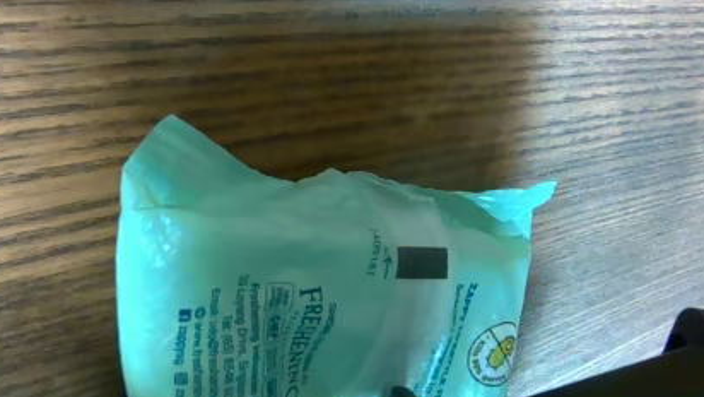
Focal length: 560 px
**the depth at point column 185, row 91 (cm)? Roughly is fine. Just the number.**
8

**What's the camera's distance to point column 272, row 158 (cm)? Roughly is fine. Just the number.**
9

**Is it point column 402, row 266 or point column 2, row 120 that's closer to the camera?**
point column 2, row 120

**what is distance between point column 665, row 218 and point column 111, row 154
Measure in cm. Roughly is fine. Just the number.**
18

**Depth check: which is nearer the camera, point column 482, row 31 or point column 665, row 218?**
point column 482, row 31

